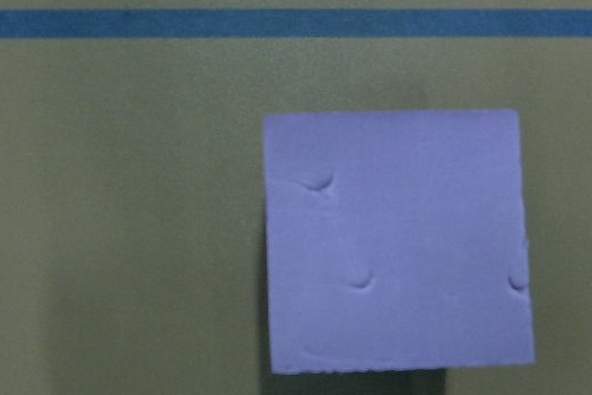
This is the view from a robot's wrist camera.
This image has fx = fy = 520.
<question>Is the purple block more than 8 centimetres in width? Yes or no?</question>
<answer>no</answer>
